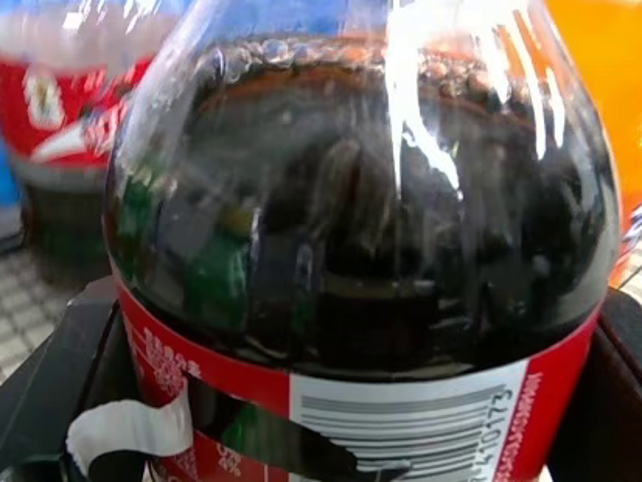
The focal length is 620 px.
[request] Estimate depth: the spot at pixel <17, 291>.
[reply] 238 mm
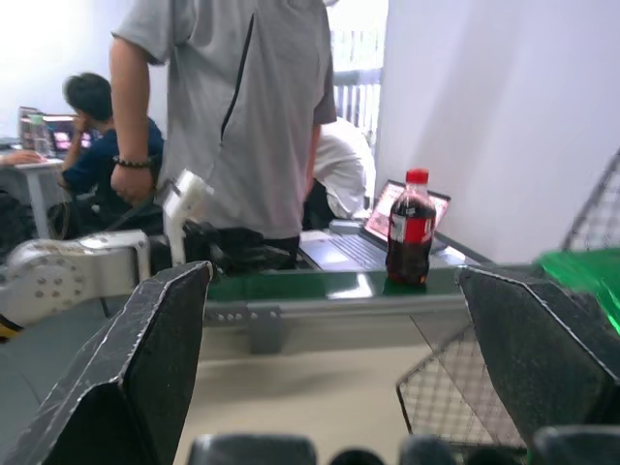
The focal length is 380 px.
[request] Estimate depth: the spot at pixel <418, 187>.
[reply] 558 mm
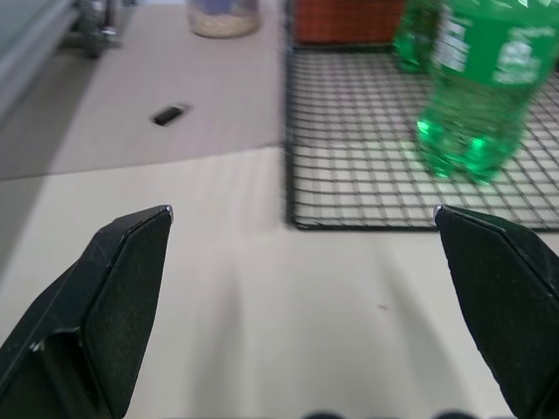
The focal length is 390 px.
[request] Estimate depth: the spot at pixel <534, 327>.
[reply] 68 mm
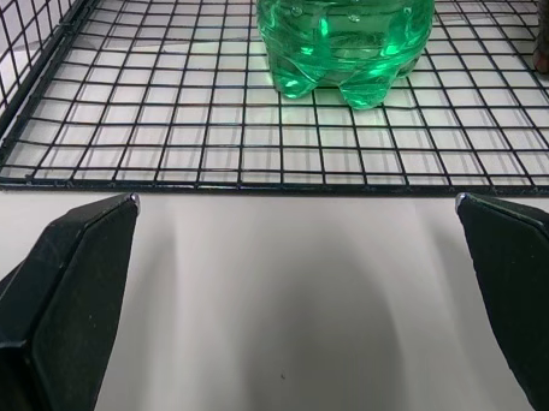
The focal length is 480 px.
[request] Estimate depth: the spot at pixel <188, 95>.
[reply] 190 mm
